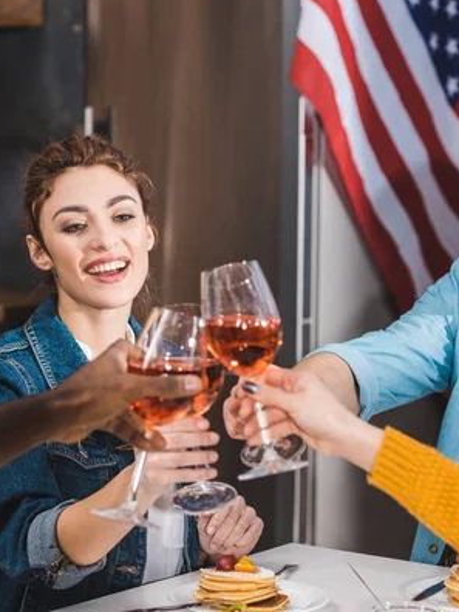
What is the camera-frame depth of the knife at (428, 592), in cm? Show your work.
Edges: (411, 601), (445, 583)
Real size across the line of sight ≈ 5.4 cm
Apparent size = √((445 − 411)² + (601 − 583)²) = 38 px
Focal length ≈ 1260 px
Depth = focal length × real size ÷ apparent size = 1260 × 5.4 ÷ 38 = 179.1 cm
